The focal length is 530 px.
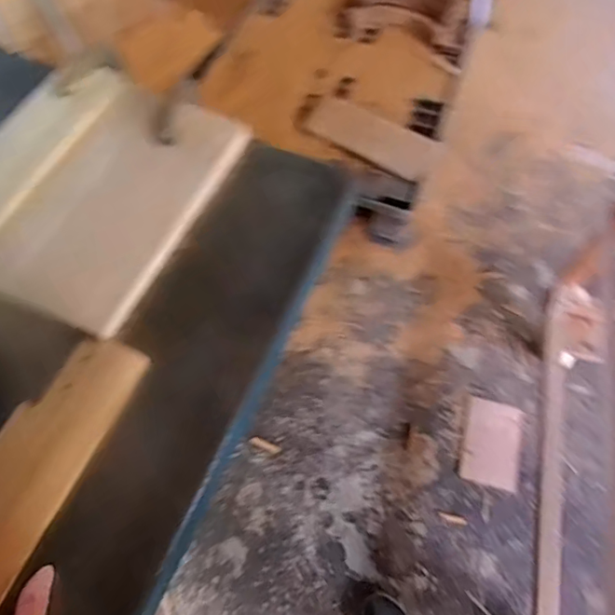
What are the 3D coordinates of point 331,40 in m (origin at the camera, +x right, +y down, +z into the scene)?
(0.093, -1.042, 2.067)

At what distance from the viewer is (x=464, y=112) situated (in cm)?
191.1

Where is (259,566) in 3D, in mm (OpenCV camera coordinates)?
(-115, 617, 1264)

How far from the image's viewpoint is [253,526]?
51.16 inches

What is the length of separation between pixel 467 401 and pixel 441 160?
2.711ft

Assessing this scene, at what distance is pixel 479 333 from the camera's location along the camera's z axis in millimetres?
1601

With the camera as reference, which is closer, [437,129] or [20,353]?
[20,353]

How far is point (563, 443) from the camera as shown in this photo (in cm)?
141.5

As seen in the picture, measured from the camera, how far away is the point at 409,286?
5.418 ft

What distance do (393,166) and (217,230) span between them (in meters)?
1.325

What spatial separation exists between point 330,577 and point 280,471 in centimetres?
27.4

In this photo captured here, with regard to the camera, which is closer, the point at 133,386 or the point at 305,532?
the point at 133,386

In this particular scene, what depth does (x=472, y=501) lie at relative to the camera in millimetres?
1368

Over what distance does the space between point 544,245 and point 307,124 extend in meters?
0.881

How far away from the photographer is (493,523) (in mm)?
1343

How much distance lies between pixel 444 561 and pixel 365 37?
1.810 meters

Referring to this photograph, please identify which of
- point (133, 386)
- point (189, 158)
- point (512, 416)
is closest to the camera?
point (133, 386)

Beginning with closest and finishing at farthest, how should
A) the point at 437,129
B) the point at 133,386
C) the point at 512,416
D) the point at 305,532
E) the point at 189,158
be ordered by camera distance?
the point at 133,386, the point at 189,158, the point at 305,532, the point at 512,416, the point at 437,129

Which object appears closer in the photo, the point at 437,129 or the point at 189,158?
the point at 189,158

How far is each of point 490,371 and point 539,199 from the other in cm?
78.4

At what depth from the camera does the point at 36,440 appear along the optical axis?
485mm

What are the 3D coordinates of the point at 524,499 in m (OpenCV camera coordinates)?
(0.556, 0.494, 1.359)

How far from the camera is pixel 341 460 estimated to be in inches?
54.88
